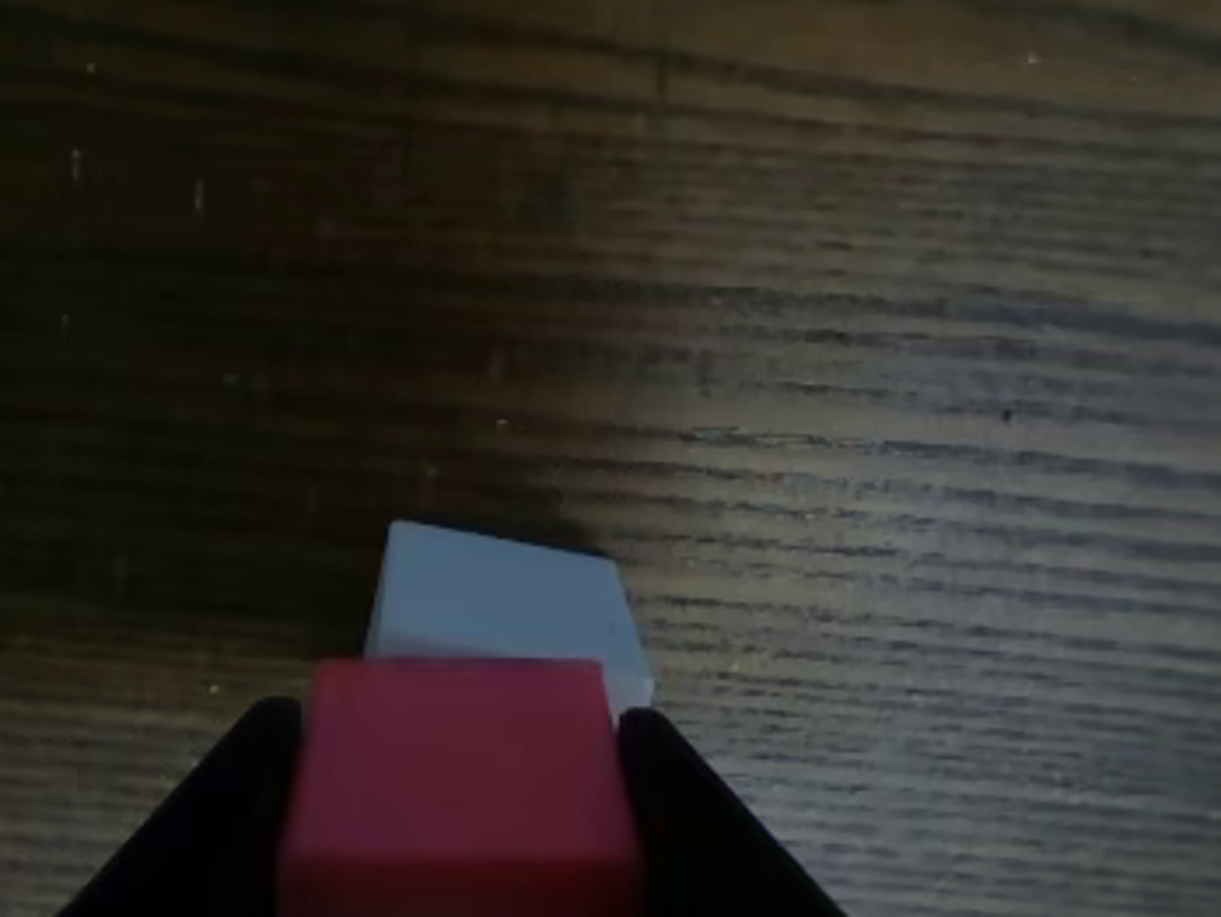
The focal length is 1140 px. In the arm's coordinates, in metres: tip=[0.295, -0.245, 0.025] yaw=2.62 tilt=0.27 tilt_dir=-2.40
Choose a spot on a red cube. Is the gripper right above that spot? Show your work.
Red cube: at (442, 820)
Where the gripper would land: (446, 779)
Error right in the picture ≈ -0.001 m
Error up in the picture ≈ 0.008 m, ignoring height (the point only appears below the landing spot because of the viewpoint)
Picture right, in the arm's axes = (cos(yaw), sin(yaw)) = (cos(2.62), sin(2.62)) = (-0.867, 0.498)
Picture up, in the arm's axes = (-sin(yaw), cos(yaw)) = (-0.498, -0.867)
Move = error right * picture right + error up * picture up = -0.001 * (-0.867, 0.498) + 0.008 * (-0.498, -0.867) = (-0.003, -0.007) m
Goal = tip + move = (0.295, -0.245) + (-0.003, -0.007) = (0.292, -0.252) m
Distance to move = sqrt((-0.003)^2 + (-0.007)^2) = 0.008 m
Lined up (within 0.02 m)? 0.008 < 0.02, so yes
